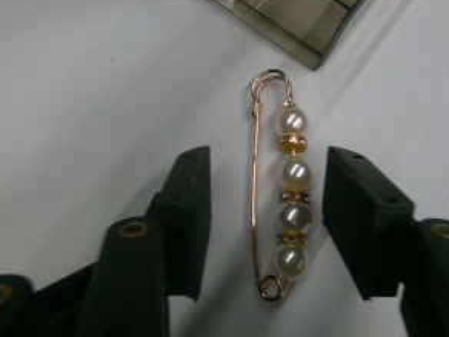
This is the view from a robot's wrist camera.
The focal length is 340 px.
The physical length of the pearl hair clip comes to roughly 3.2 inches.
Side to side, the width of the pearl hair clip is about 0.8 inches.
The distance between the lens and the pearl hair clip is 4.1 inches.
